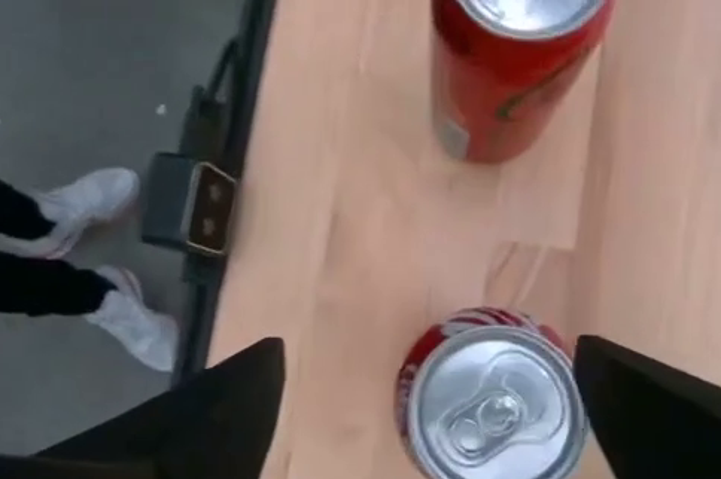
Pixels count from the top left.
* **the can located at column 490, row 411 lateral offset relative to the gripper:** Right: 20mm.
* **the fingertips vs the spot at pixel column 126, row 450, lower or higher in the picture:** Higher.
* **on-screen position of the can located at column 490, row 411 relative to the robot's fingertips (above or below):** Below.
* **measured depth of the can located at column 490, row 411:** 144mm.
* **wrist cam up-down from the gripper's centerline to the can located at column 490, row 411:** Down: 34mm.
